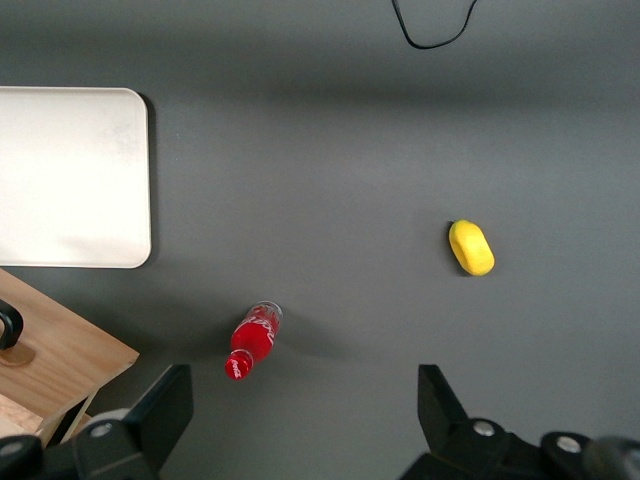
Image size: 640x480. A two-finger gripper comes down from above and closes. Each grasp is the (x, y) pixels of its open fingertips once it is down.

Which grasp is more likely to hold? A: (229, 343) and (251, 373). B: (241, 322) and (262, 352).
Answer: A

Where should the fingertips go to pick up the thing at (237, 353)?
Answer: [[223, 347], [262, 367]]

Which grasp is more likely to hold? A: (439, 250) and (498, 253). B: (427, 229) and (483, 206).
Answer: A

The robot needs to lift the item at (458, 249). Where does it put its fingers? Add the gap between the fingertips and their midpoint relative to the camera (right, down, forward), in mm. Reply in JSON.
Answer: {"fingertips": [[448, 255], [487, 238]], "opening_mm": 62, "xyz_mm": [212, 10, 570]}

